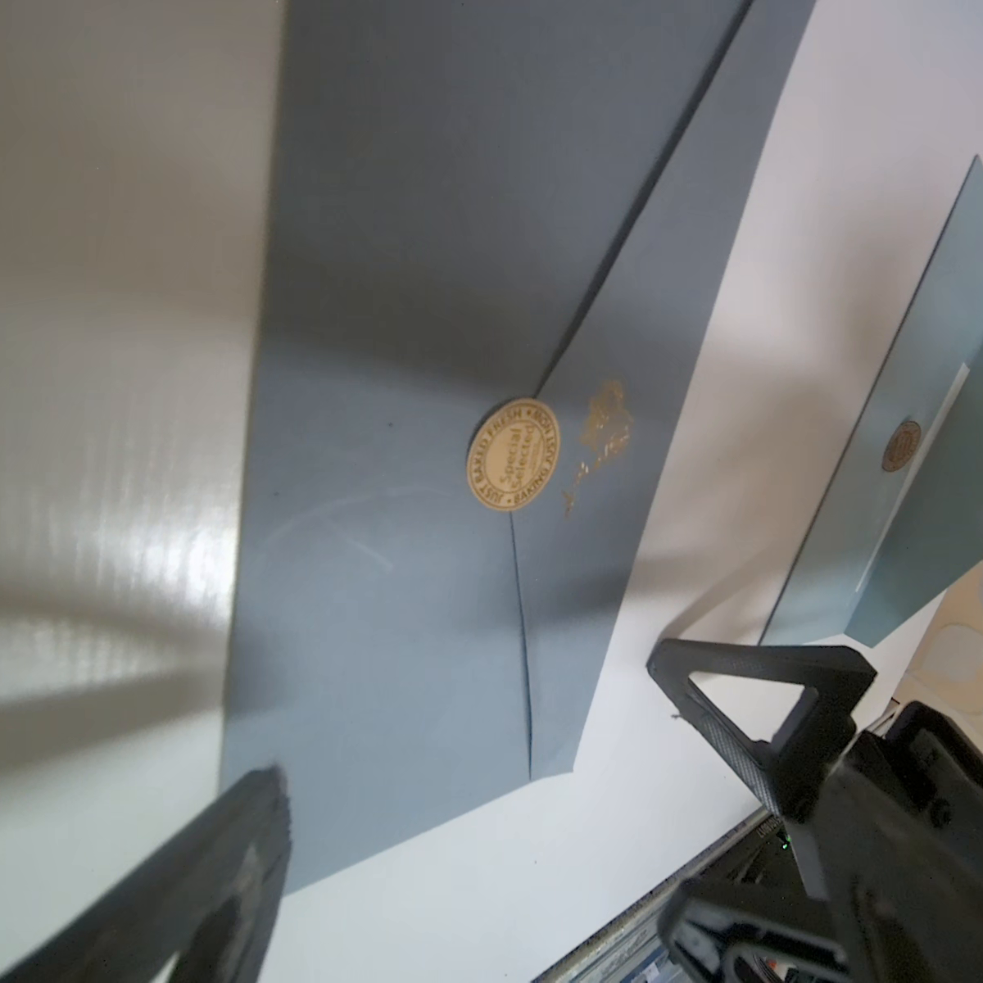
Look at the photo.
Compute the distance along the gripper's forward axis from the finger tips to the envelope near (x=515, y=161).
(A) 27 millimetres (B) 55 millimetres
(B)
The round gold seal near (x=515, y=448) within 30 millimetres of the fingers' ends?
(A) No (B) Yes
(A)
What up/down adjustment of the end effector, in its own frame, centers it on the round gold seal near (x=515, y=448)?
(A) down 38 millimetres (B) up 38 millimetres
(B)
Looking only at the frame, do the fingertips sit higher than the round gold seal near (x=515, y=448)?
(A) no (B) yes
(A)
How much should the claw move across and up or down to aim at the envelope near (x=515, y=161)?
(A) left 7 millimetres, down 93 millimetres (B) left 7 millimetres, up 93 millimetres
(B)
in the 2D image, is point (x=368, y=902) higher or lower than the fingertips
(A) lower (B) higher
(A)
